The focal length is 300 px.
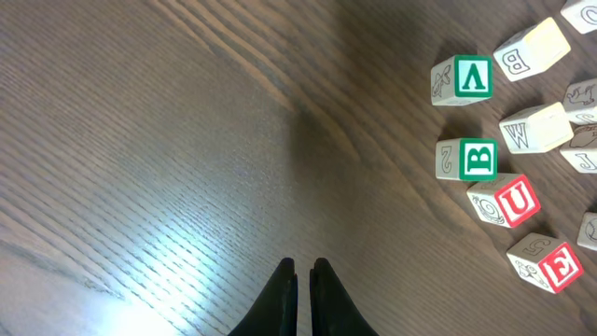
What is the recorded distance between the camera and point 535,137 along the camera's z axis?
22.5cm

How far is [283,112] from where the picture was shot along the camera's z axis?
8.99 inches

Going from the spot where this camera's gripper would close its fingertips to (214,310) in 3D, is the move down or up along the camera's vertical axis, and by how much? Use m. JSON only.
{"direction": "down", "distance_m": 0.072}

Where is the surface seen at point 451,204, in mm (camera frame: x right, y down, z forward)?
(124, 30, 247)

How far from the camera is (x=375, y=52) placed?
0.778 ft

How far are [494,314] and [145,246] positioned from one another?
0.29m

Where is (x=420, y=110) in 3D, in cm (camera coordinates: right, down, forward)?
(9.6, -4.6, 24.3)

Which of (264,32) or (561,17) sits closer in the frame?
(264,32)

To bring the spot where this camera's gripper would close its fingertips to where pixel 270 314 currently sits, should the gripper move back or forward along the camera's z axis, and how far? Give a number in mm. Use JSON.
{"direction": "back", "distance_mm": 34}

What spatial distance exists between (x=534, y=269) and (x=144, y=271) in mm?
294

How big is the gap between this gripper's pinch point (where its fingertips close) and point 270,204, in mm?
135

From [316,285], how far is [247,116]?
168mm

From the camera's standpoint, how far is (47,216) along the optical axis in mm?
208

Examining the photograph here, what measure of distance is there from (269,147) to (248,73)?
0.186 ft

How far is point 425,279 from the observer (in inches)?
9.67

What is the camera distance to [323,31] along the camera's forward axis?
23.2 cm

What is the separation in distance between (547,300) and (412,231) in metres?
0.14

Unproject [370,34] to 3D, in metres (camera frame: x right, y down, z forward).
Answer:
(0.055, -0.105, 0.237)

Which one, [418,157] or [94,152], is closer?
[94,152]

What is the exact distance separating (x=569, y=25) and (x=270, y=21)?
0.843 ft

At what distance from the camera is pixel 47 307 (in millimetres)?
209

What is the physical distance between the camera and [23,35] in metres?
0.20

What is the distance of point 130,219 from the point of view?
0.707 feet

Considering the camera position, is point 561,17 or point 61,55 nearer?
point 61,55

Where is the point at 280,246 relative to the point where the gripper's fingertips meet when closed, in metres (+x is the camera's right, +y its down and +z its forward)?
(-0.015, 0.026, 0.135)
